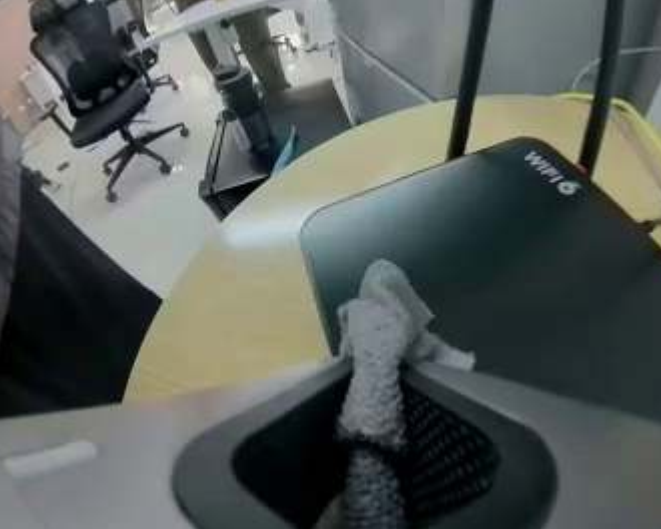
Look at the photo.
Prompt: Compute the depth of the grey cloth seen at 371,395 in camera coordinates. I need it in cm. Not visible? Then just say "missing".
Response: The depth is 9.7 cm.

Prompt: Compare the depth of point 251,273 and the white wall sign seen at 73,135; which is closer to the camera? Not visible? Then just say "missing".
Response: missing

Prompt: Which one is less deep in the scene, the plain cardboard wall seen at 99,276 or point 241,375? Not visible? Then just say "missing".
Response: missing

Prompt: From this vantage point, how far off is point 573,385 in cm?
Response: It's 9.3 cm away.

